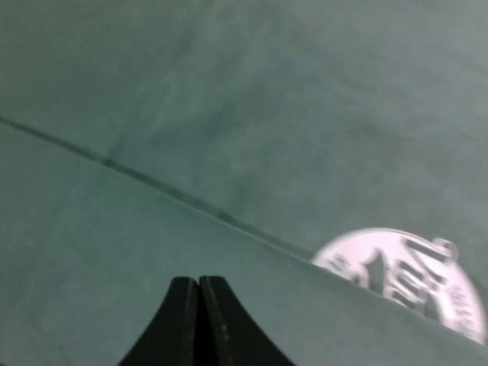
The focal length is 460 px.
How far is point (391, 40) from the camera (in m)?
0.240
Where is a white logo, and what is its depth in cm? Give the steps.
Position in the image: (400, 265)
Edges: (398, 302), (427, 241)
Apparent span = sqrt((427 - 398)^2 + (302 - 241)^2) = 68 px
Real span ≈ 3.3 cm
Distance from the camera = focal length * real span / apparent span = 460 * 3.3 / 68 = 22.3 cm
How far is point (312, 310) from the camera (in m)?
0.212
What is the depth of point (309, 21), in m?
0.242
